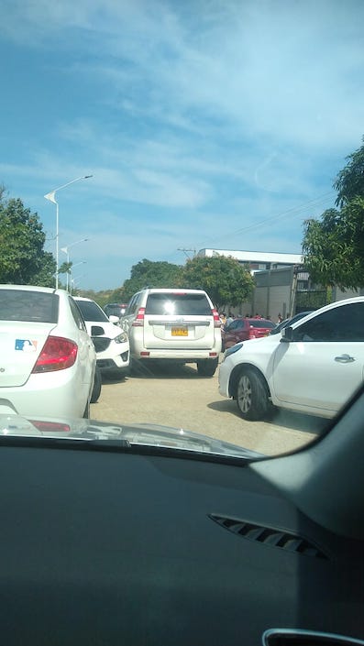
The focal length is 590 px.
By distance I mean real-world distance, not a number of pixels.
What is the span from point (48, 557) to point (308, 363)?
495 centimetres

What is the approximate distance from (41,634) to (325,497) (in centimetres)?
110

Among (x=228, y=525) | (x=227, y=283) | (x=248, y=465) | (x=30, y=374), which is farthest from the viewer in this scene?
(x=227, y=283)

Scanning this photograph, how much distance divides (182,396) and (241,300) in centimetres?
3727

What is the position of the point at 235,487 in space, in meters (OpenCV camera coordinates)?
(0.22, 0.67, 2.43)

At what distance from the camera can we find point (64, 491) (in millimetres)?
2197

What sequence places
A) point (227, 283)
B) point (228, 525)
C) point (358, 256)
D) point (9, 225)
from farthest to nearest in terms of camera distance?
point (227, 283) → point (9, 225) → point (358, 256) → point (228, 525)

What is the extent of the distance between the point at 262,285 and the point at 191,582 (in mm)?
44529

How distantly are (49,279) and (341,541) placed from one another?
147ft

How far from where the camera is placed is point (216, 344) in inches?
470

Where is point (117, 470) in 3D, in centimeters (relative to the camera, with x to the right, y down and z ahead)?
(-27, 61, 247)

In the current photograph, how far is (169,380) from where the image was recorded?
11.2 metres

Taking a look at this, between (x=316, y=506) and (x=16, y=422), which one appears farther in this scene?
(x=16, y=422)

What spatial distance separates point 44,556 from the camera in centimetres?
179

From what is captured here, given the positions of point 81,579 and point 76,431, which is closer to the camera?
point 81,579

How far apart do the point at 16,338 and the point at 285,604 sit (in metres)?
3.43

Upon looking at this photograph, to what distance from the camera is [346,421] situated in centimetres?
231

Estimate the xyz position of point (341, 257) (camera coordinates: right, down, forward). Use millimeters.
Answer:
(4226, -1725, 15719)

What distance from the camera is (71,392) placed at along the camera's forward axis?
15.6ft

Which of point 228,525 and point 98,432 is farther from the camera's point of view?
point 98,432

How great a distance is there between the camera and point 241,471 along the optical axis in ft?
8.84

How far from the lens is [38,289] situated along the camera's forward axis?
19.8ft

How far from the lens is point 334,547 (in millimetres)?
1903
